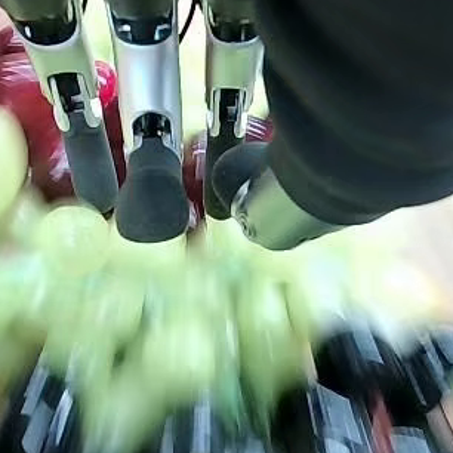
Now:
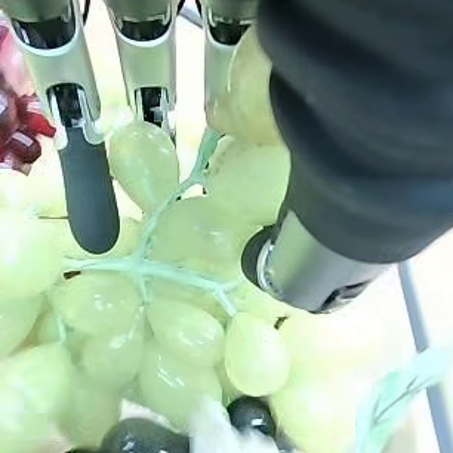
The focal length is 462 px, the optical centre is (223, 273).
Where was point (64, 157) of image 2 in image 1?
moved
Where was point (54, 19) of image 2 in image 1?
on the gripper
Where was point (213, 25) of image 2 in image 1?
on the gripper
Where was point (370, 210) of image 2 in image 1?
on the gripper
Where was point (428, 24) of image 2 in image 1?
on the gripper
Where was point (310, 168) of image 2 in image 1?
on the gripper
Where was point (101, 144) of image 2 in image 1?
moved
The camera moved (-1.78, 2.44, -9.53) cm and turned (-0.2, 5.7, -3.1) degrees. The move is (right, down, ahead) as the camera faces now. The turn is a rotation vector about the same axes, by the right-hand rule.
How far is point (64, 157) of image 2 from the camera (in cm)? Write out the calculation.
Match in image 1: it moved, so can't triangulate
Depth by eye ≈ 12.2 cm
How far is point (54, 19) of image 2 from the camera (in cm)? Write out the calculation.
Match in image 1: it moves with the camera, so can't triangulate
Depth by eye ≈ 10.2 cm
